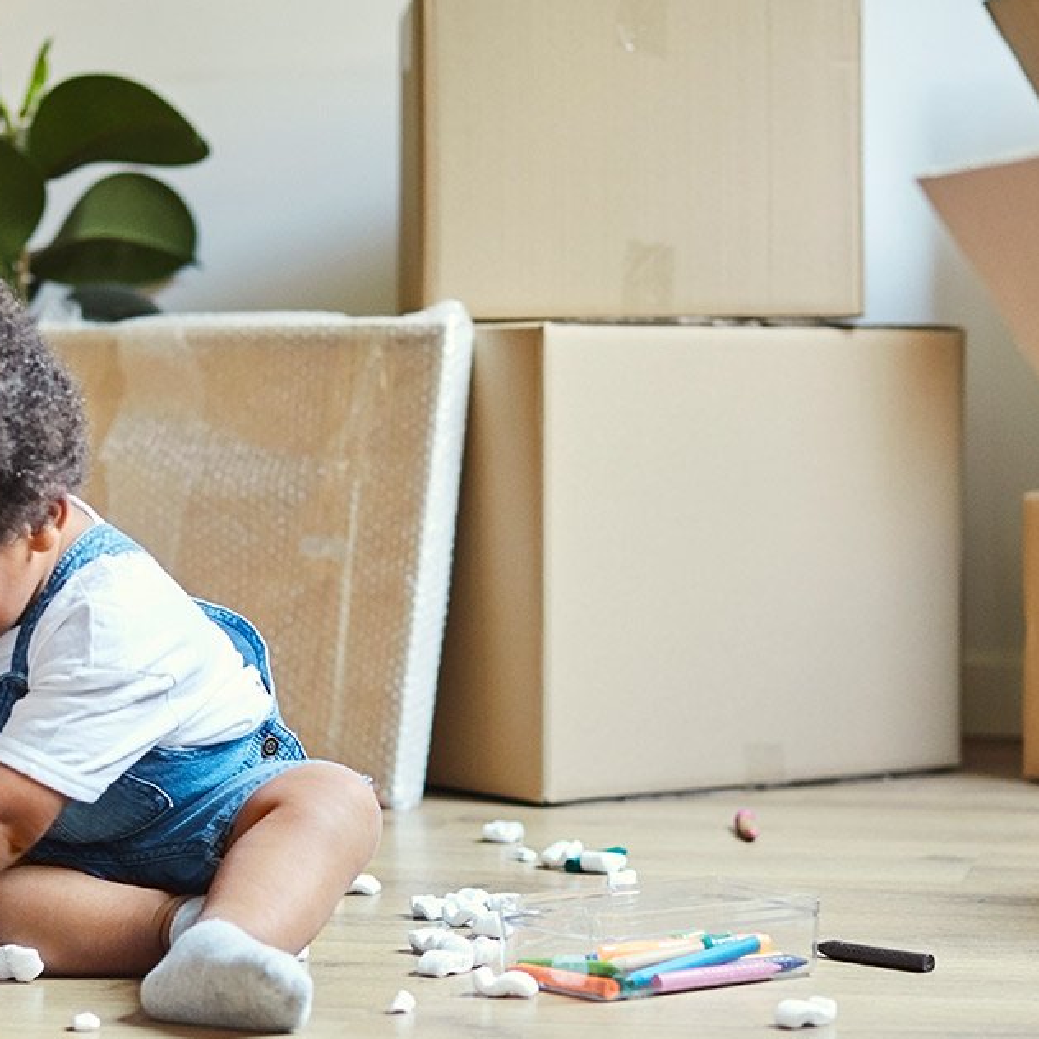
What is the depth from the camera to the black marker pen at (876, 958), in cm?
133.9
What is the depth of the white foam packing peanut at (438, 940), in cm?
139.9
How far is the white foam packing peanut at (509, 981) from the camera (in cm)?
128.3
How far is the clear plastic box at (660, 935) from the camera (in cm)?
137.4
